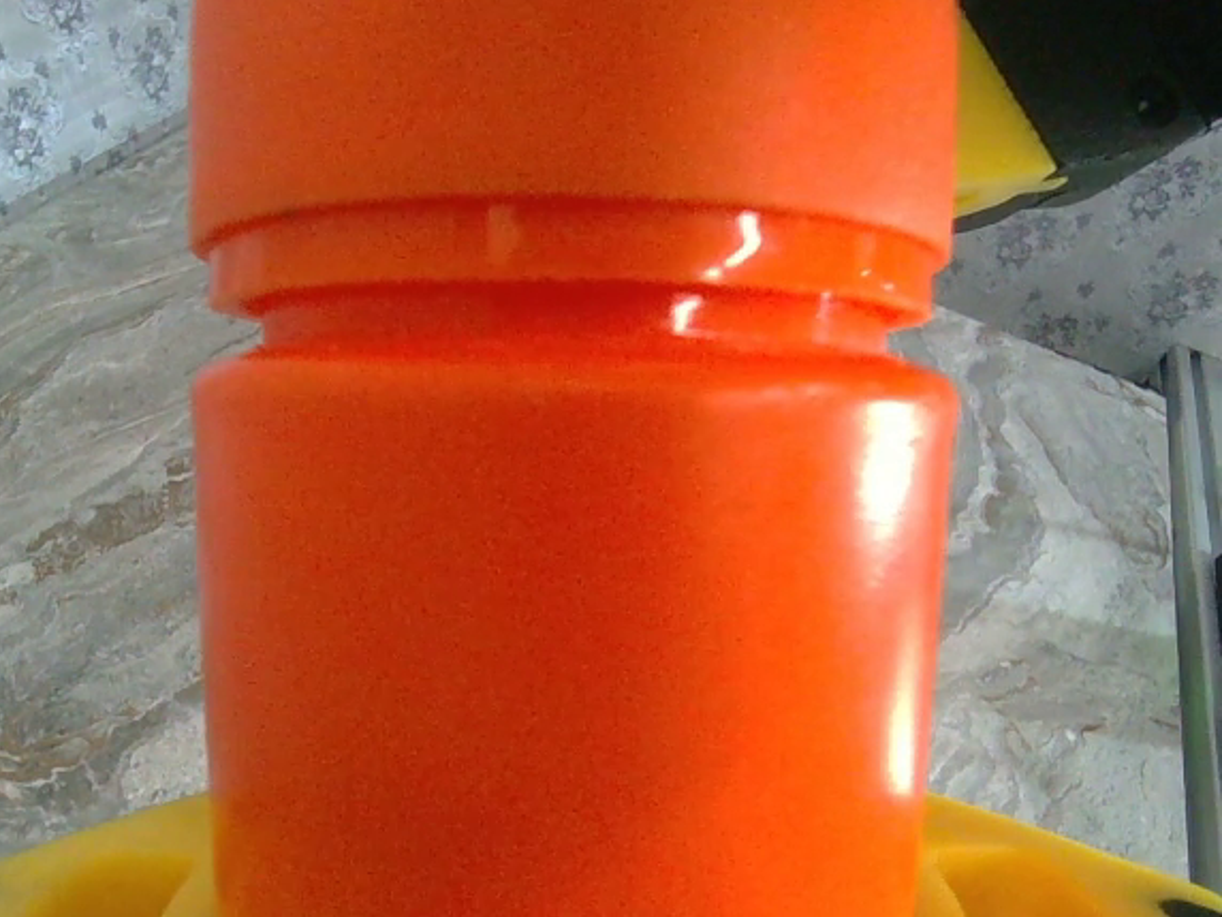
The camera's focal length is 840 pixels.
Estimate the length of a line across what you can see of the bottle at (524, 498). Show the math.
True size ≈ 5.1 cm
Opposite edges: (199, 498), (949, 498)
Apparent size = 949 − 199 = 750 px
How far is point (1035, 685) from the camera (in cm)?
41.0
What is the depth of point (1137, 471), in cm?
52.7
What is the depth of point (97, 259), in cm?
49.8
